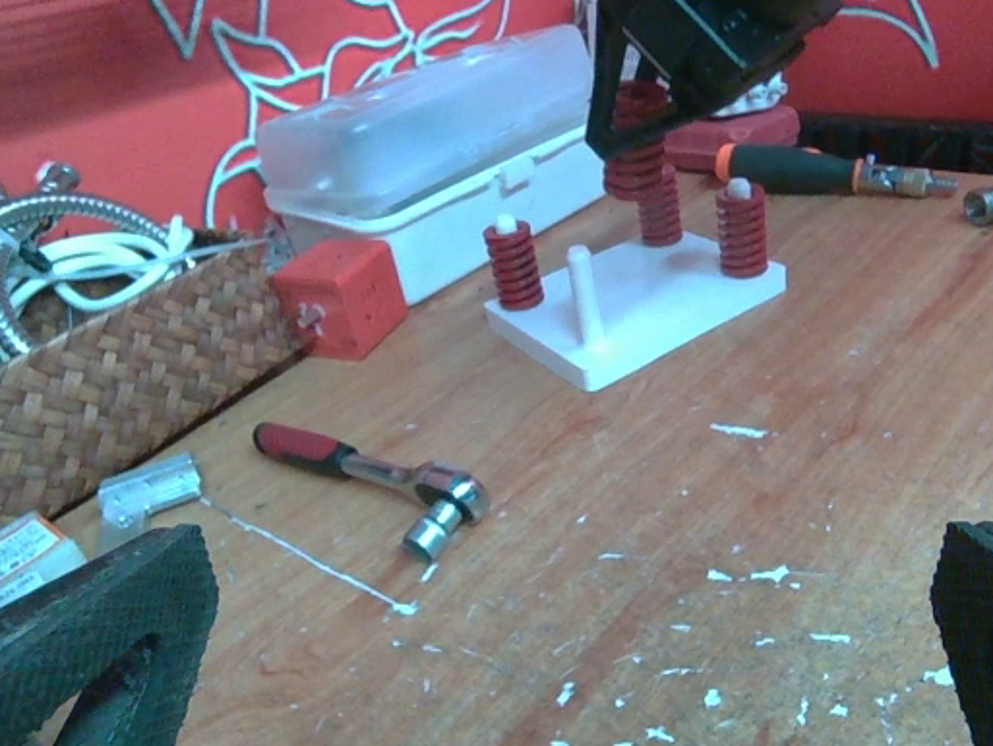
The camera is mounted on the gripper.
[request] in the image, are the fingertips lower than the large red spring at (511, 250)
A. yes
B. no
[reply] A
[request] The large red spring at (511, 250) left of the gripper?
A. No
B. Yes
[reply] B
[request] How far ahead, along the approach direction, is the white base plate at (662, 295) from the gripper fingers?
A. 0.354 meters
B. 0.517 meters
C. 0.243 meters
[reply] A
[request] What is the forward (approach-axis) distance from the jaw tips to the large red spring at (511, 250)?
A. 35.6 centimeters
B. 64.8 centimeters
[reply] A
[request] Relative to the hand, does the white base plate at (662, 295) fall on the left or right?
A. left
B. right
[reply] B
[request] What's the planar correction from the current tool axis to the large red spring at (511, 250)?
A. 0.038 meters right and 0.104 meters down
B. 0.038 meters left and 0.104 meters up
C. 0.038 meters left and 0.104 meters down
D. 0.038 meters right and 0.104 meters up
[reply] C
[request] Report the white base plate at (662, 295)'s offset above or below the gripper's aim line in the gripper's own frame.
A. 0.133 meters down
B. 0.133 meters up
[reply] A
